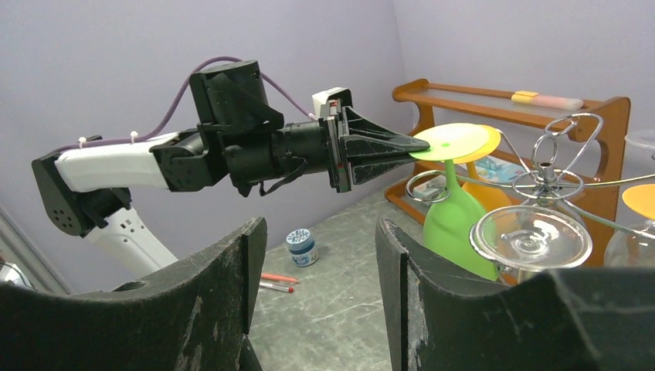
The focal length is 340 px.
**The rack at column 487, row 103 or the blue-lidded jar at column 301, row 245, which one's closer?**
the rack

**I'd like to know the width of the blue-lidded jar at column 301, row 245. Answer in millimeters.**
62 mm

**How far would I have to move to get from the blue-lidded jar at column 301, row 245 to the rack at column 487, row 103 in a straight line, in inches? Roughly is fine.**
20 in

